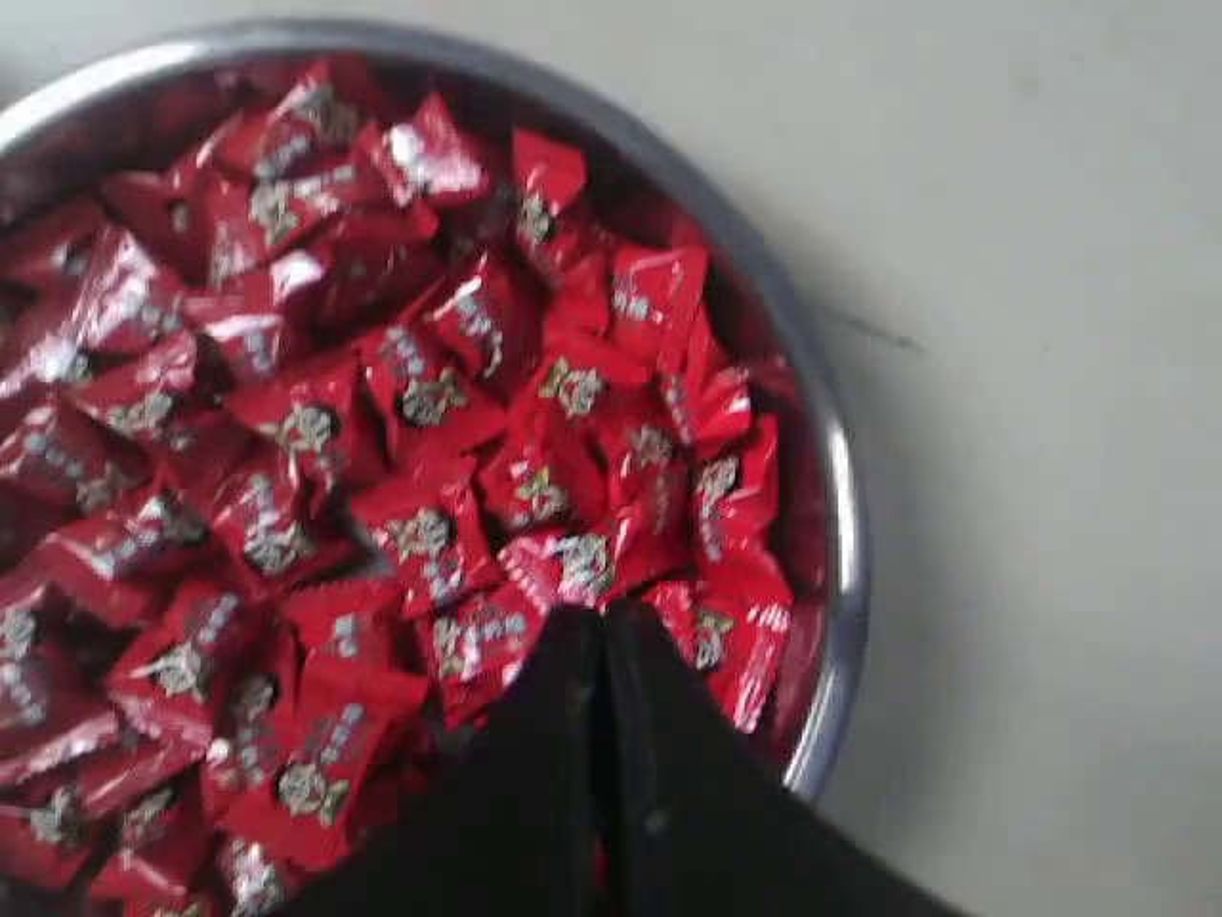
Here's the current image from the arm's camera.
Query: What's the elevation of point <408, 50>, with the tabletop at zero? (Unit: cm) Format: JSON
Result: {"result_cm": 4}
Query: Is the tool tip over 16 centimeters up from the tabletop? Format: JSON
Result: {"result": false}
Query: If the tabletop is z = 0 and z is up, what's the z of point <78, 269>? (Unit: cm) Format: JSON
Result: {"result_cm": 2}
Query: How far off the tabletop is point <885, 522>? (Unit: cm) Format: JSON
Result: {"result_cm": 0}
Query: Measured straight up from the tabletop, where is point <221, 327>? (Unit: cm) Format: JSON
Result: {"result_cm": 2}
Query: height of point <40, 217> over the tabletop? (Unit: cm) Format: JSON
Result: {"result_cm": 2}
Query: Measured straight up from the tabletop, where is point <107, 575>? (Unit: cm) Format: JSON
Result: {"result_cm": 2}
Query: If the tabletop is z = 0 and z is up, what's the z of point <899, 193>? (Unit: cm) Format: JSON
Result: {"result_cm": 0}
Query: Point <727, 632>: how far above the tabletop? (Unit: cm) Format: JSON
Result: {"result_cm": 2}
